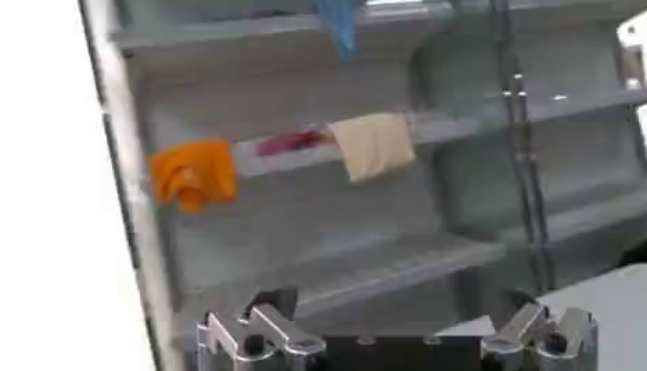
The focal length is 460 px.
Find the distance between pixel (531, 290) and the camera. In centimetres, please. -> 120.4 centimetres
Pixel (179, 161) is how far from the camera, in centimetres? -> 106.1 centimetres
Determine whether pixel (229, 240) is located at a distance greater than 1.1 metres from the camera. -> yes
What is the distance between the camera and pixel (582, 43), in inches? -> 68.3 inches
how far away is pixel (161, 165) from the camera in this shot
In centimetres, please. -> 106.0 centimetres
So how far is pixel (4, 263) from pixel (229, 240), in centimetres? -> 72.9 centimetres
